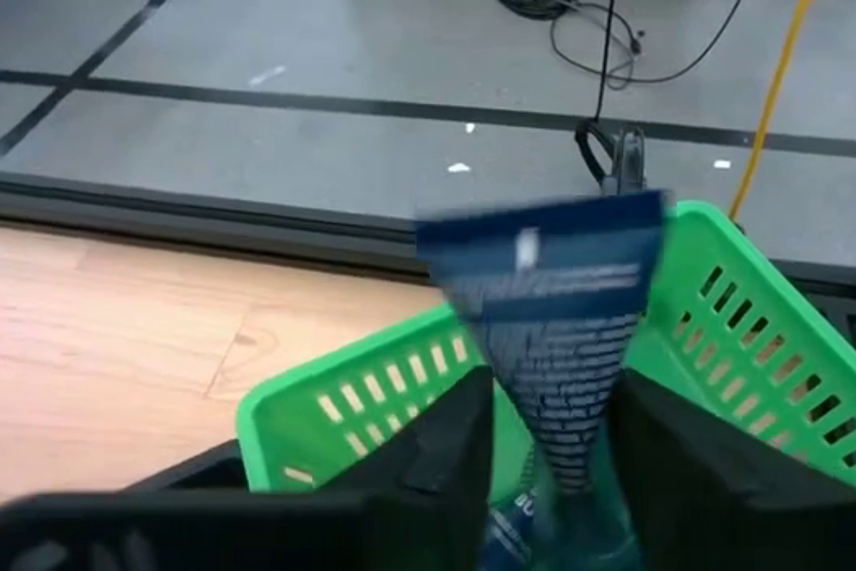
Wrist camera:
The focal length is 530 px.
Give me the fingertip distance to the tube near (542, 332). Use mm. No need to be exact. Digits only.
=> 30
